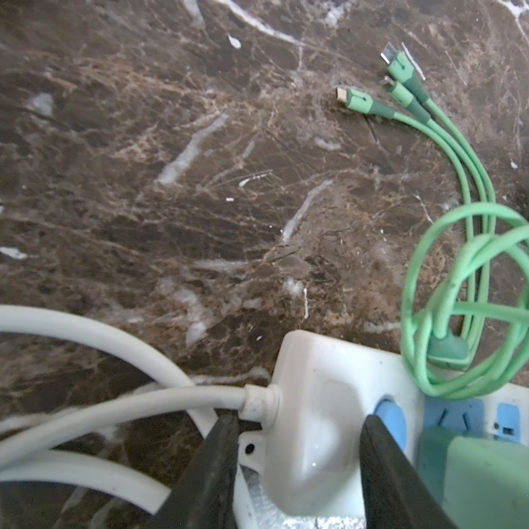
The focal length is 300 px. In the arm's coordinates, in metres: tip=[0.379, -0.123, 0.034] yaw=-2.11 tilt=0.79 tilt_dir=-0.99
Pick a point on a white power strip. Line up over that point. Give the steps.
White power strip: pixel (335, 377)
Spot straight below the gripper: (295, 435)
Gap right in the image ≈ 0.012 m
Gap up in the image ≈ 0.017 m
Image right, in the arm's axes = (cos(yaw), sin(yaw)) = (cos(-2.11), sin(-2.11)) = (-0.513, -0.858)
Image up, in the arm's axes = (-sin(yaw), cos(yaw)) = (0.858, -0.513)
Move = gap right * image right + gap up * image up = 0.012 * (-0.513, -0.858) + 0.017 * (0.858, -0.513) = (0.008, -0.019) m
Target = tip + move = (0.379, -0.123) + (0.008, -0.019) = (0.387, -0.142) m
Length of the move = sqrt(0.008^2 + (-0.019)^2) = 0.021 m
Already lined up (within 0.02 m)? 0.021 >= 0.02, so no
